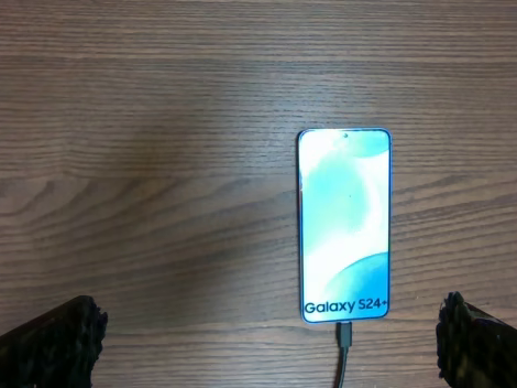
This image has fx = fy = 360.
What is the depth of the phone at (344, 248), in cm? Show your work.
Real size ≈ 15.7 cm
Edge pixels: (344, 129), (344, 320)
Size in the image = 320 - 129 = 191 px
Depth = focal length * real size / size in the image = 360 * 15.7 / 191 = 29.6 cm
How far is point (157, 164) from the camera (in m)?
0.277
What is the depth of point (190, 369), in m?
0.294
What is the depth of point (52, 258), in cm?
27.3
